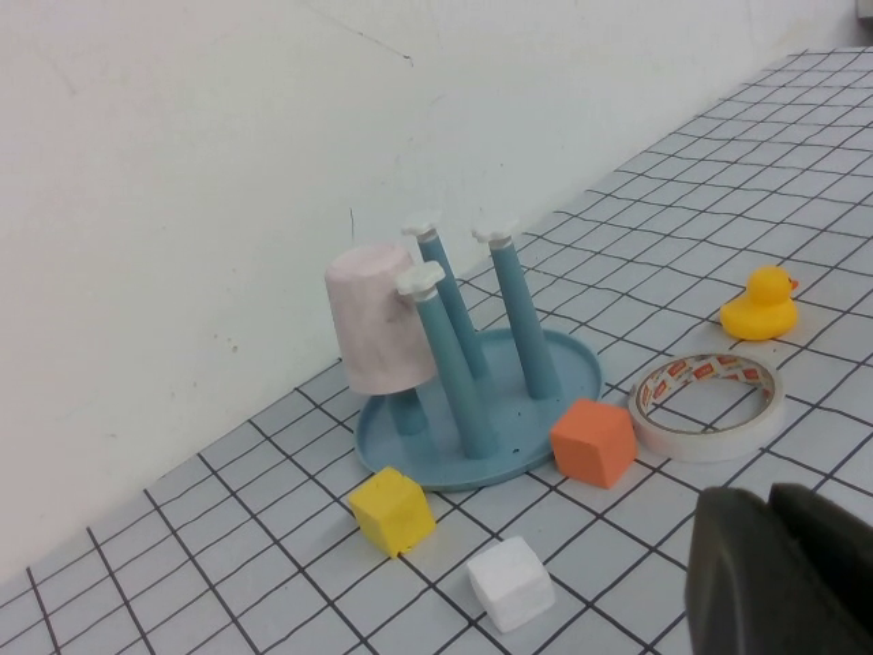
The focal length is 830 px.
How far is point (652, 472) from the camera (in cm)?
50.2
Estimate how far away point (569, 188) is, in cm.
91.7
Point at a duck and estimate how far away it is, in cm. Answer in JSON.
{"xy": [761, 314], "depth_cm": 58.2}
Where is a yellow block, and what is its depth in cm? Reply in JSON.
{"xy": [389, 505], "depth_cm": 49.4}
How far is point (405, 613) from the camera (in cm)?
46.9
